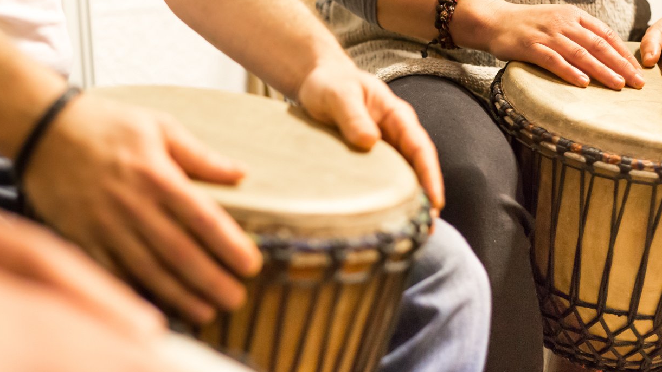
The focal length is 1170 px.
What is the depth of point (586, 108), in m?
1.23
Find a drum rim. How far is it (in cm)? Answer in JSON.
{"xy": [634, 162], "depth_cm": 116.5}
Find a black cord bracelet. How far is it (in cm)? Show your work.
Location: (40, 132)
Edge pixels: (13, 173), (70, 85)
Span in the image = √((70 − 13)² + (173 − 85)²) = 105 px
True span ≈ 7.6 cm
Depth = focal length × true span ÷ span in the image = 1170 × 7.6 ÷ 105 = 84.7 cm
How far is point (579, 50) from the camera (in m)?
1.29
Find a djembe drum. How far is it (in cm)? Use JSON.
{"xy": [306, 242], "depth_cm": 87.0}
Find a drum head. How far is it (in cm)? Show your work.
Location: (287, 163)
Edge pixels: (98, 89), (411, 215)
Span in the image = √((411 − 98)² + (215 − 89)²) = 337 px
True span ≈ 27.0 cm
Depth = focal length × true span ÷ span in the image = 1170 × 27.0 ÷ 337 = 93.7 cm
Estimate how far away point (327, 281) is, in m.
0.90
